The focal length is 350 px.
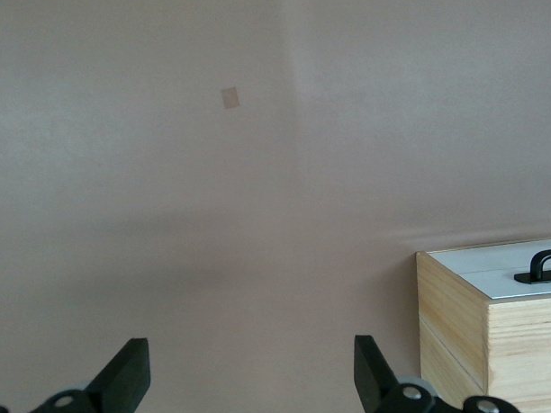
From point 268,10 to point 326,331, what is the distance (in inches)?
21.49

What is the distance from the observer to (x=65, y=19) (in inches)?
21.39

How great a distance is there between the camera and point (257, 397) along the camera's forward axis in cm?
63.8

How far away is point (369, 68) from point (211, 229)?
36.8 centimetres

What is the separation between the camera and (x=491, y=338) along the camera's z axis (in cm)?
39.7

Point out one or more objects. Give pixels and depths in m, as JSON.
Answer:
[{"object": "handle", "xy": [539, 263], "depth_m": 0.425}, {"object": "cabinet", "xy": [474, 334], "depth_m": 0.424}]

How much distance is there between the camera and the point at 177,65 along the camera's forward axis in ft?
1.817

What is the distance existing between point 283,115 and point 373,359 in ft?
1.592

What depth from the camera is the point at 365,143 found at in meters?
0.576

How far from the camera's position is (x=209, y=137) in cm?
56.8

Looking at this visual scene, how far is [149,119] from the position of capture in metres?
0.564

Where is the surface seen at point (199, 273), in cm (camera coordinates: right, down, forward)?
(-13.1, 11.7, 60.2)

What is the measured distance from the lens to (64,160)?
0.570 m

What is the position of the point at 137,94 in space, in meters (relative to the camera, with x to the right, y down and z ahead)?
(-0.221, -0.180, 0.558)

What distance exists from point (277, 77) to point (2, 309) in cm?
62.0
